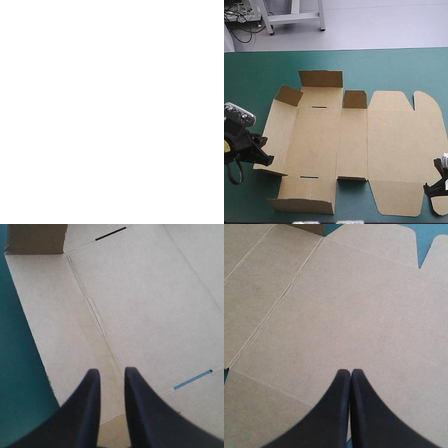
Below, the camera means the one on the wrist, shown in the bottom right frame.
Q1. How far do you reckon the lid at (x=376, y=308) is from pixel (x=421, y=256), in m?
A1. 0.142 meters

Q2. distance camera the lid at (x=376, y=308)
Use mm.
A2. 356 millimeters

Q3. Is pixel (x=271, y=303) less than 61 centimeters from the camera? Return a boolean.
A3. true

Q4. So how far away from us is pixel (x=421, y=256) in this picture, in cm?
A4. 40.3 centimeters

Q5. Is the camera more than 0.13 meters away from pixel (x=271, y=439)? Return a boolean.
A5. true

